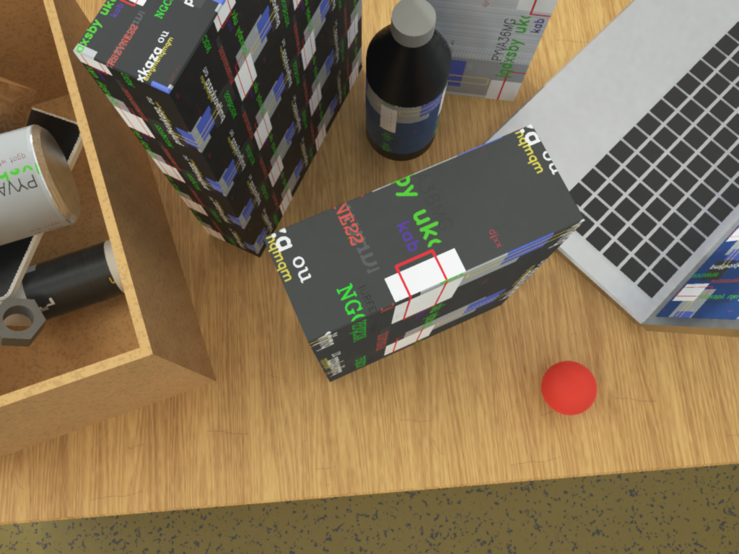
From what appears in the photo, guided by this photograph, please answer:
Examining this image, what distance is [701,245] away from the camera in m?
0.57

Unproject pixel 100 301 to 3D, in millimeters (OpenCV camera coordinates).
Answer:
(-217, 20, 539)

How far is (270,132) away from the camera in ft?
1.51

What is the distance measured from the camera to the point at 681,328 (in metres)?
0.51

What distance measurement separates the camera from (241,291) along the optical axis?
0.57m

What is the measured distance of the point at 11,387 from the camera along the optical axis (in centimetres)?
54.4

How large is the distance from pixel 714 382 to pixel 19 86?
0.59 meters

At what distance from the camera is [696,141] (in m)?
0.59

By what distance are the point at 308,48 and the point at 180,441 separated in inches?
12.61

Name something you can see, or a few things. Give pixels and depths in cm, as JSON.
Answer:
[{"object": "bottle", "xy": [405, 82], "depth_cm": 48.0}, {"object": "ball", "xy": [569, 387], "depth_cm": 50.9}]

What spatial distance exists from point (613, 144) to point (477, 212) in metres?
0.30

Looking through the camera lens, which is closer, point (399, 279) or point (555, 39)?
point (399, 279)

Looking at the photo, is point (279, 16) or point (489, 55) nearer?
point (279, 16)

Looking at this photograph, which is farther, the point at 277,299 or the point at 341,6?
the point at 277,299

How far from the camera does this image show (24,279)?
20.45 inches

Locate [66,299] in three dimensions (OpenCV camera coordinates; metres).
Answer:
(-0.238, 0.018, 0.524)

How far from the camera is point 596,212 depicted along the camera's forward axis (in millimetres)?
574

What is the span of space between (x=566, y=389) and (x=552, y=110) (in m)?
0.25
